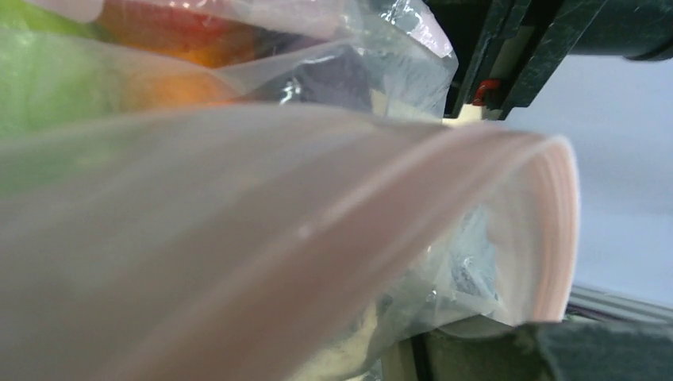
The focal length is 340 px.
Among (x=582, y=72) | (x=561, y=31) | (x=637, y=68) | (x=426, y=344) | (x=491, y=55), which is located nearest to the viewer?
(x=426, y=344)

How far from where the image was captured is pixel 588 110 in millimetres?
410

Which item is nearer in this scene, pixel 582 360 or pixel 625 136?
pixel 582 360

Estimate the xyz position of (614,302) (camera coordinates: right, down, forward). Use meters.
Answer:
(0.443, 0.179, 0.547)

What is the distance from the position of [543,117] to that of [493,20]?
0.393 metres

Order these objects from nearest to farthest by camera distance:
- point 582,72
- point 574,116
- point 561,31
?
1. point 561,31
2. point 582,72
3. point 574,116

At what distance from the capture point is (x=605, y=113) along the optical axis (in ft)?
1.313

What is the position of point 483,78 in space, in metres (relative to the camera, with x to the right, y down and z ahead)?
(0.059, -0.047, 0.141)

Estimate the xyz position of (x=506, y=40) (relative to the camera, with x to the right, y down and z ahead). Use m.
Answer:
(0.060, -0.055, 0.123)

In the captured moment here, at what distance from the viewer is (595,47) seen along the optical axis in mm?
118

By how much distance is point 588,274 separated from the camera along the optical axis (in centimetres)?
56.7

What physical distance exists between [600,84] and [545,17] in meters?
0.363

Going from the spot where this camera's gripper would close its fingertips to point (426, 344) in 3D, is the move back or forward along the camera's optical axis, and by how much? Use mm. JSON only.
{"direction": "back", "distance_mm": 88}

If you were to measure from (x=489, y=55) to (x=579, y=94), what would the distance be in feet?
1.182

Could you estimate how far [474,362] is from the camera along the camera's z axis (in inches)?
1.82

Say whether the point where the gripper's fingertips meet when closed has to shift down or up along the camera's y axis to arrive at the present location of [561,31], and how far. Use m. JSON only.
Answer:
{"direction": "up", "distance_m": 0.075}

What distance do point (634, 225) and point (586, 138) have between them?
0.149 m

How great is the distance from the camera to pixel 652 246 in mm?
469

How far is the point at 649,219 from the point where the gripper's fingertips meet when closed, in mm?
512

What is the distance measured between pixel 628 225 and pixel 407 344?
21.74 inches

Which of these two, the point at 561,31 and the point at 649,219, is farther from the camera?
the point at 649,219

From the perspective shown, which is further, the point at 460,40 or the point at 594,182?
the point at 594,182

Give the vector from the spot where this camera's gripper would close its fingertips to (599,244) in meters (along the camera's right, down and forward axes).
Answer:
(0.403, 0.056, 0.369)

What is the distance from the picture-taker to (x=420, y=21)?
0.133 m

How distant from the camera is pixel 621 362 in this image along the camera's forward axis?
0.030 m

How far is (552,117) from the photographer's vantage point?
439mm

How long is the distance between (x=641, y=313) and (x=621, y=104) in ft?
1.149
